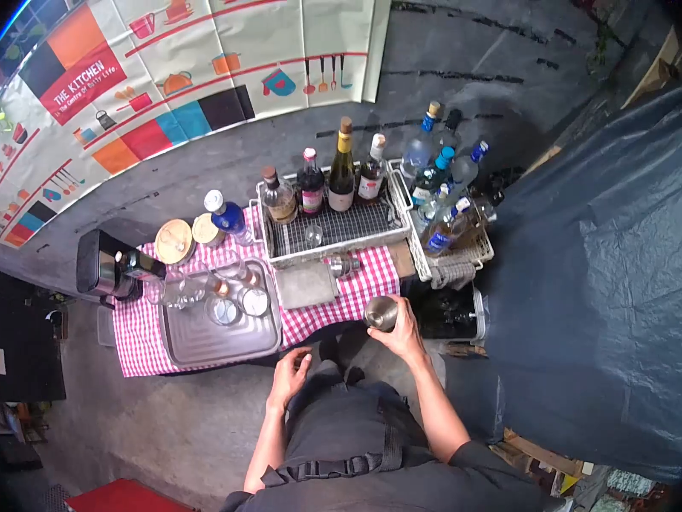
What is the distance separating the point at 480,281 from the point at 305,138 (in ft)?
2.579

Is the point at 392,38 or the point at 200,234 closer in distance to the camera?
the point at 392,38

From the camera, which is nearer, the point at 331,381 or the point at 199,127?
the point at 199,127

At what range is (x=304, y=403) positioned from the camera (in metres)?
0.514

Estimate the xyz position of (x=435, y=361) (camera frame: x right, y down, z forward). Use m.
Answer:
(0.562, 0.625, 1.399)

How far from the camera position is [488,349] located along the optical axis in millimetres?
899

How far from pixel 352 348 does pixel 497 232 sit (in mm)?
973

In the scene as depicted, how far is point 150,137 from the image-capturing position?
0.447 m

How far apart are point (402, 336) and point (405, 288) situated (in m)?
0.293

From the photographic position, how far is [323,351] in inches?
54.93

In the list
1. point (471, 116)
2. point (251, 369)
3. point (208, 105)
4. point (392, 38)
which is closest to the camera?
point (392, 38)

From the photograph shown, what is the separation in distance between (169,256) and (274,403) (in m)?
0.586

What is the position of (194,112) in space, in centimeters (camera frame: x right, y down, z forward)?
(-31.3, -30.6, 43.4)

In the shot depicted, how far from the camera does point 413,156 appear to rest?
2.238 ft

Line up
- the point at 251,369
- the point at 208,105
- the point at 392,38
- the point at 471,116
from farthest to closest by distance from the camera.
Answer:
the point at 251,369
the point at 471,116
the point at 208,105
the point at 392,38

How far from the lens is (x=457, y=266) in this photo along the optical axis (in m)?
0.681

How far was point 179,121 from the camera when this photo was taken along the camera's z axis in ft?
1.438

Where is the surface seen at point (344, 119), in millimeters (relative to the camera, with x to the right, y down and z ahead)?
(7, -274, 480)

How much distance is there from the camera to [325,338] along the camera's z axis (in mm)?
1414

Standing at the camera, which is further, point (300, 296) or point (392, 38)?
point (300, 296)

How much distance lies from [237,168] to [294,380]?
1.852 ft

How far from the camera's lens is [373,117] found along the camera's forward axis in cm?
61.6

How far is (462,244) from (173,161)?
2.852 feet
